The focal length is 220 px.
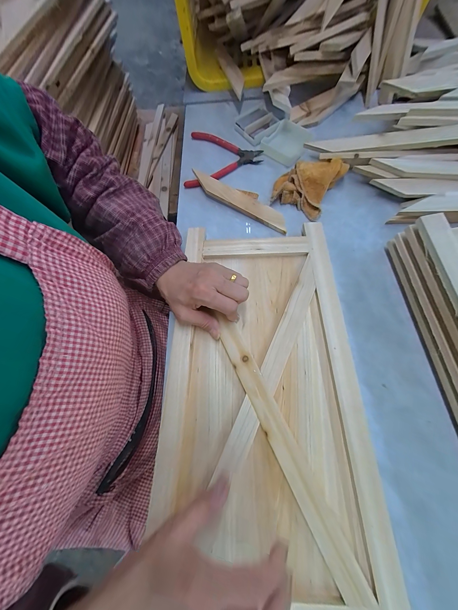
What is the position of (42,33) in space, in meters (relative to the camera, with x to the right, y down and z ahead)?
(-0.331, -0.483, 0.390)

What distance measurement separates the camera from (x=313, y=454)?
0.813 feet

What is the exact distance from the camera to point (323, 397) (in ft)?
0.872

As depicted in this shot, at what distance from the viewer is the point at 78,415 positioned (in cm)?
16.1

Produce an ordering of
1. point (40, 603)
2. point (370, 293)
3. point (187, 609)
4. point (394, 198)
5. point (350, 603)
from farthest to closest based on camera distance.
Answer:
1. point (394, 198)
2. point (370, 293)
3. point (350, 603)
4. point (40, 603)
5. point (187, 609)

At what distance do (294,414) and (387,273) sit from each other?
0.245 metres

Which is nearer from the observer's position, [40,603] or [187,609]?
[187,609]

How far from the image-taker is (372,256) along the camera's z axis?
1.097 feet

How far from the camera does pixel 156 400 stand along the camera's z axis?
0.309 meters

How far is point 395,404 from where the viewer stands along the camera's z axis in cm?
27.1

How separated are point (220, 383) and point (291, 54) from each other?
0.572 meters

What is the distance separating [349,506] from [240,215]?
40.6 cm

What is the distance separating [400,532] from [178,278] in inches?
14.53

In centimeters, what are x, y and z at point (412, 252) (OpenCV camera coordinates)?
(24.0, -6.9, 28.8)

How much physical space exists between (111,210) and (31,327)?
6.78 inches

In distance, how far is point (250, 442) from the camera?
0.843ft

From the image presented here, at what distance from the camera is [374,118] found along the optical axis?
0.356 meters

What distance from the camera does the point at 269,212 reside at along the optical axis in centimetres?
35.7

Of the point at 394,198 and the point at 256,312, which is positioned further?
the point at 394,198

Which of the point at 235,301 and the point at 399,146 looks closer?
the point at 235,301

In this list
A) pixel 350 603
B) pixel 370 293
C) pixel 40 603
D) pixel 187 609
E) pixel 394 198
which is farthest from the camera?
pixel 394 198

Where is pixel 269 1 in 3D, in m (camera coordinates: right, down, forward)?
(0.070, -0.534, 0.386)

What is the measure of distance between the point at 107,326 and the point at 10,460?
97 millimetres
